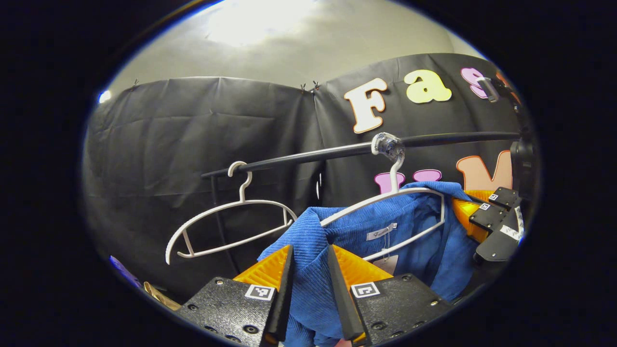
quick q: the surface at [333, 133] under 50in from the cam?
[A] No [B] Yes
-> [B] Yes
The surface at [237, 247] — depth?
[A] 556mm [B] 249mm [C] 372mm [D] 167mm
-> [A] 556mm
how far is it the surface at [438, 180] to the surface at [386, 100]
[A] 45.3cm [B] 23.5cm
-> [A] 45.3cm
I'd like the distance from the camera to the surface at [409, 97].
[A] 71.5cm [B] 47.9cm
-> [B] 47.9cm
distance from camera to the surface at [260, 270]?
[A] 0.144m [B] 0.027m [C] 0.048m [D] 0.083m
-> [D] 0.083m
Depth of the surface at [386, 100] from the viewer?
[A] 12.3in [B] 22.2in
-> [B] 22.2in
